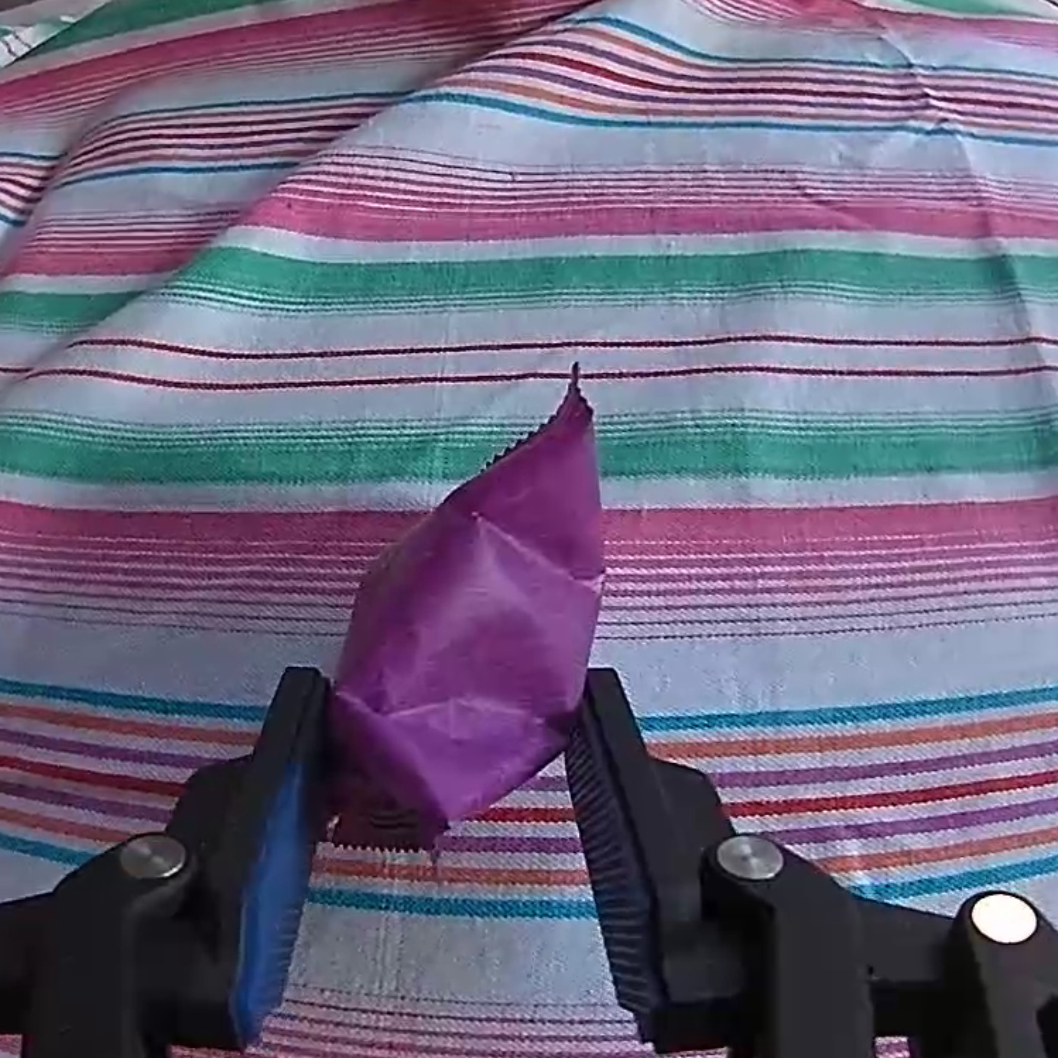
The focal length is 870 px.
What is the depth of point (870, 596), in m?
0.138
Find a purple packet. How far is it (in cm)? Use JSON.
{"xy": [469, 625], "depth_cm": 9.8}
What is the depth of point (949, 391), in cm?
15.6
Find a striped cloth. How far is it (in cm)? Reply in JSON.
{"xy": [957, 236], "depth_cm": 17.5}
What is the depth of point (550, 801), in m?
0.129
